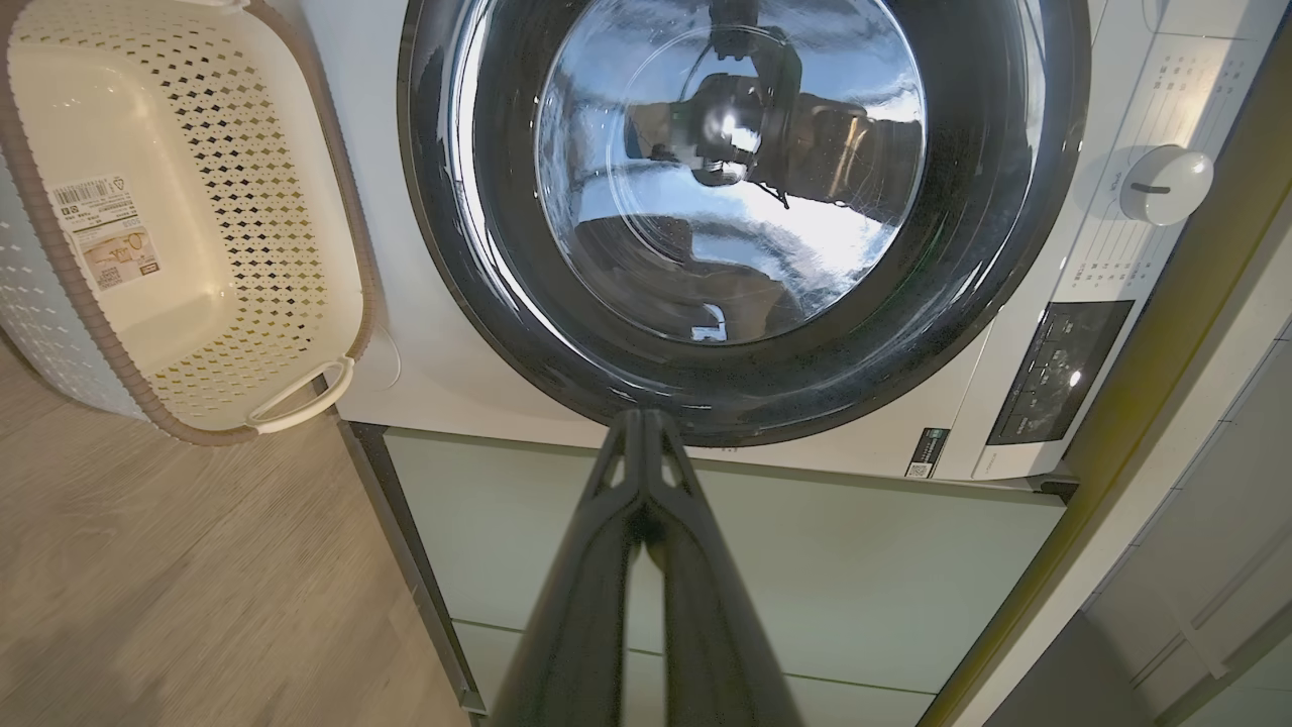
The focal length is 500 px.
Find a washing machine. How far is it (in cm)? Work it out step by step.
Location: (795, 220)
Endpoints: (373, 241), (1176, 241)
Size in pixels = 1176 − 373 = 803 px
Actual size ≈ 68.0 cm
Distance = focal length × actual size / size in pixels = 500 × 68.0 / 803 = 42.3 cm
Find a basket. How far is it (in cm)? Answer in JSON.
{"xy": [190, 279], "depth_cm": 43.1}
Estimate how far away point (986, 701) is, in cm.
62.0
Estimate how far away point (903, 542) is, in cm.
53.7
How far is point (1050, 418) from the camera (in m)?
0.449
